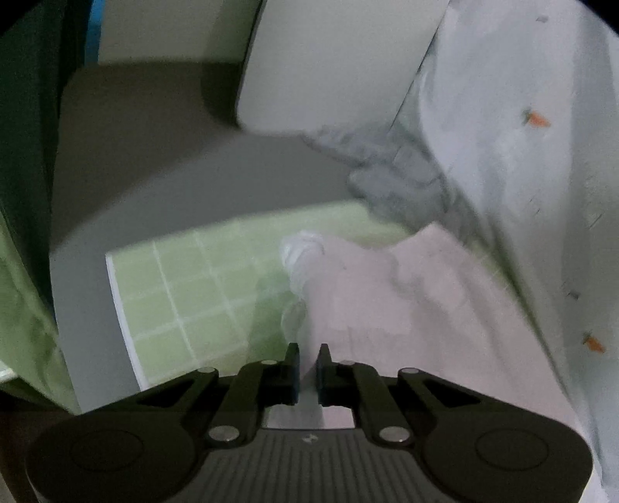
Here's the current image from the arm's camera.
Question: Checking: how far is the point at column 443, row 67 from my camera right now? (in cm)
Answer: 42.6 centimetres

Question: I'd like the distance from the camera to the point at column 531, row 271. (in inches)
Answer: 17.8 inches

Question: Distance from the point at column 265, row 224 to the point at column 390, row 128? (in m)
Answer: 0.422 metres

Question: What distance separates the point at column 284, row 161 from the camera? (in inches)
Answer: 15.6 inches

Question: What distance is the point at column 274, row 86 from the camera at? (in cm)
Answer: 37.1 centimetres

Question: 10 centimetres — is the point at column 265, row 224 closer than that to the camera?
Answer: nope

